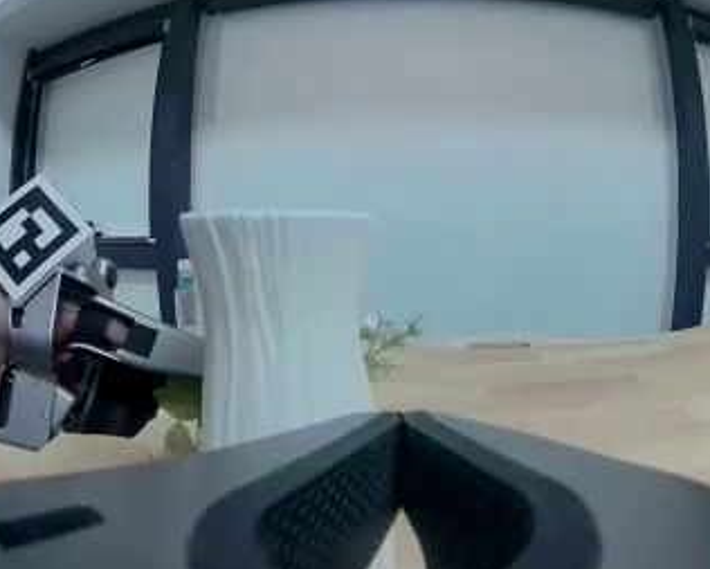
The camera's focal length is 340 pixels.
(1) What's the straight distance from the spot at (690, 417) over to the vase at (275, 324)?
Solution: 486 mm
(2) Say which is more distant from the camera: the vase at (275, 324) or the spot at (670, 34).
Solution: the spot at (670, 34)
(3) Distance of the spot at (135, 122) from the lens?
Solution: 1026 mm
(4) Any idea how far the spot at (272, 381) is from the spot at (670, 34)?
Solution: 1457 mm
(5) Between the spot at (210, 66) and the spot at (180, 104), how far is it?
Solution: 174 mm
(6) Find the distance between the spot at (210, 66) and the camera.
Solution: 989 mm
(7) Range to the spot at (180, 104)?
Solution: 961 mm
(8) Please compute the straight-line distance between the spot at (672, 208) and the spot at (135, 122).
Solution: 1868 mm
